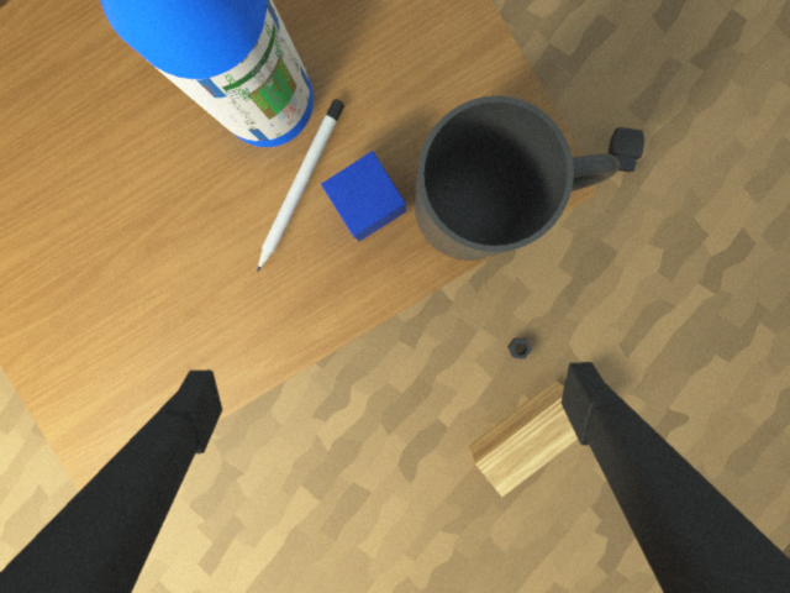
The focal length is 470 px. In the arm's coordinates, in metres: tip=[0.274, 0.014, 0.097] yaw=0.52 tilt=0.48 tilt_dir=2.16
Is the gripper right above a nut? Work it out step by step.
Nut: pixel (525, 351)
Where the gripper would land: (400, 327)
Offset right in the picture ≈ 0.082 m
Offset up in the picture ≈ -0.017 m
Picture right, in the arm's axes = (cos(yaw), sin(yaw)) = (cos(0.52), sin(0.52)) = (0.868, 0.497)
Picture up, in the arm's axes = (-sin(yaw), cos(yaw)) = (-0.497, 0.868)
Move = offset right · picture right + offset up · picture up = 0.082 · (0.868, 0.497) + (-0.017) · (-0.497, 0.868) = (0.080, 0.026) m
Goal = tip + move = (0.274, 0.014) + (0.080, 0.026) = (0.354, 0.040) m
Length of the move = √(0.080² + 0.026²) = 0.084 m
Lined up (within 0.02 m)? 0.084 ≥ 0.02, so no
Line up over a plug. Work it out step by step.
Plug: pixel (627, 147)
Where the gripper would land: (400, 327)
Offset right in the picture ≈ 0.148 m
Offset up in the picture ≈ 0.114 m
Picture right, in the arm's axes = (cos(yaw), sin(yaw)) = (cos(0.52), sin(0.52)) = (0.868, 0.497)
Picture up, in the arm's axes = (-sin(yaw), cos(yaw)) = (-0.497, 0.868)
Move = offset right · picture right + offset up · picture up = 0.148 · (0.868, 0.497) + 0.114 · (-0.497, 0.868) = (0.072, 0.173) m
Goal = tip + move = (0.274, 0.014) + (0.072, 0.173) = (0.346, 0.187) m
Length of the move = √(0.072² + 0.173²) = 0.187 m
Lined up to begin with (within 0.02 m)? 0.187 ≥ 0.02, so no
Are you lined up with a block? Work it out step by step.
Block: pixel (525, 440)
Where the gripper would land: (400, 327)
Offset right in the picture ≈ 0.075 m
Offset up in the picture ≈ -0.067 m
Picture right, in the arm's axes = (cos(yaw), sin(yaw)) = (cos(0.52), sin(0.52)) = (0.868, 0.497)
Picture up, in the arm's axes = (-sin(yaw), cos(yaw)) = (-0.497, 0.868)
Move = offset right · picture right + offset up · picture up = 0.075 · (0.868, 0.497) + (-0.067) · (-0.497, 0.868) = (0.098, -0.021) m
Goal = tip + move = (0.274, 0.014) + (0.098, -0.021) = (0.372, -0.007) m
Length of the move = √(0.098² + (-0.021)²) = 0.100 m
Lined up (within 0.02 m)? 0.100 ≥ 0.02, so no
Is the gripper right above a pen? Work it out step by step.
Pen: pixel (301, 180)
Where the gripper would land: (400, 327)
Offset right in the picture ≈ -0.062 m
Offset up in the picture ≈ 0.097 m
Picture right, in the arm's axes = (cos(yaw), sin(yaw)) = (cos(0.52), sin(0.52)) = (0.868, 0.497)
Picture up, in the arm's axes = (-sin(yaw), cos(yaw)) = (-0.497, 0.868)
Move = offset right · picture right + offset up · picture up = -0.062 · (0.868, 0.497) + 0.097 · (-0.497, 0.868) = (-0.102, 0.053) m
Goal = tip + move = (0.274, 0.014) + (-0.102, 0.053) = (0.172, 0.067) m
Length of the move = √((-0.102)² + 0.053²) = 0.115 m
Lined up (within 0.02 m)? 0.115 ≥ 0.02, so no
